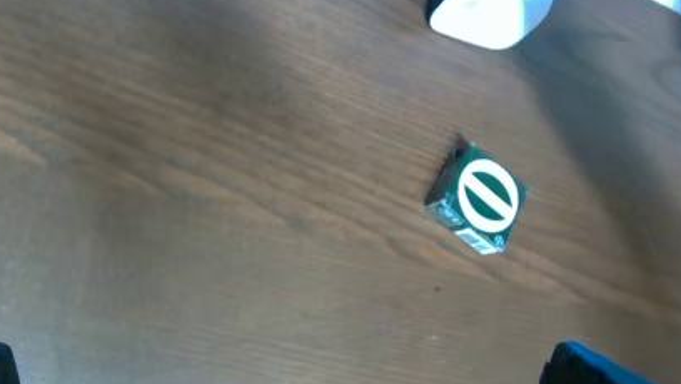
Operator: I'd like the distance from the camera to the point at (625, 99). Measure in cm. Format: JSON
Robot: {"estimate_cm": 57.1}
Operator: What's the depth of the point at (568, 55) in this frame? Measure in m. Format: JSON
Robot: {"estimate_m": 0.548}
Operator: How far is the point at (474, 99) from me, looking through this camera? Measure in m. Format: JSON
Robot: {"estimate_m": 0.482}
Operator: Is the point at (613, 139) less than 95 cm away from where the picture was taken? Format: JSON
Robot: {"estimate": true}
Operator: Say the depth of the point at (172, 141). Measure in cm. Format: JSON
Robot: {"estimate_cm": 35.4}
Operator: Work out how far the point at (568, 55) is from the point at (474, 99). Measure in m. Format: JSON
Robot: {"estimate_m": 0.133}
